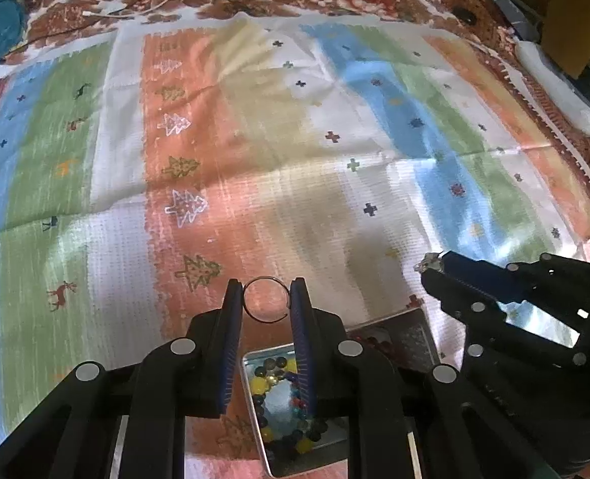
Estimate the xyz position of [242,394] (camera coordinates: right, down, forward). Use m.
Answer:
(-0.040, 0.128, 0.232)

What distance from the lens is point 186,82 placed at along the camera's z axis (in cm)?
38.7

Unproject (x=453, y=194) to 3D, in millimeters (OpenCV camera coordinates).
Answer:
(208, -54, 369)

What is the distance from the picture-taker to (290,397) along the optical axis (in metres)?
0.235

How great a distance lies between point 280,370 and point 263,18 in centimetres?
63.1

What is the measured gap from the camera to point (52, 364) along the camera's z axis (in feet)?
0.651

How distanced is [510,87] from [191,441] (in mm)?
958

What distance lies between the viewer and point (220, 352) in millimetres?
79

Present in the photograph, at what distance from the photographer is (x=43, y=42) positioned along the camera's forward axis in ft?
1.320

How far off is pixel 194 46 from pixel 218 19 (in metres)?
0.133

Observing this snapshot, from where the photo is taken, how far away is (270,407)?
0.227 m

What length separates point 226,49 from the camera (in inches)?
17.20

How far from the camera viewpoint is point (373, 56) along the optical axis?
510mm

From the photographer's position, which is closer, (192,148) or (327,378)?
(327,378)

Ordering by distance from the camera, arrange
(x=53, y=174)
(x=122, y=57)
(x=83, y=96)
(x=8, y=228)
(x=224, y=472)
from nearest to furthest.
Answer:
1. (x=224, y=472)
2. (x=8, y=228)
3. (x=53, y=174)
4. (x=83, y=96)
5. (x=122, y=57)

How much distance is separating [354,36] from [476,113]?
293 millimetres

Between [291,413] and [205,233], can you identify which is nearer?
[291,413]
